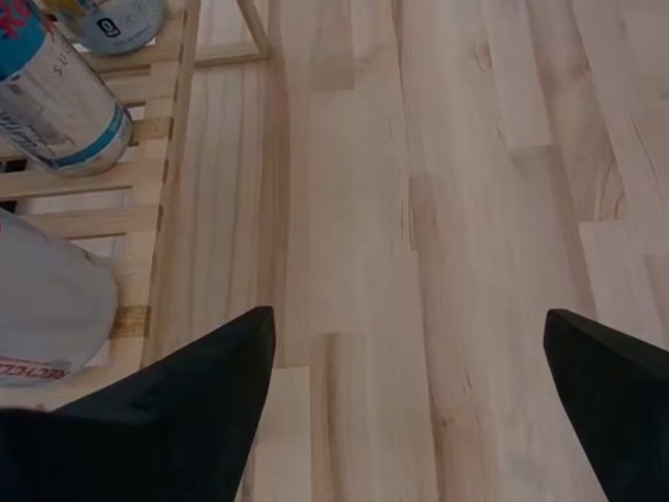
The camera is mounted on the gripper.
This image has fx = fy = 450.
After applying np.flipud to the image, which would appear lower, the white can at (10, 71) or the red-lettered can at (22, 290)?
The white can
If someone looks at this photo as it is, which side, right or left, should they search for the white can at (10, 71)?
Left
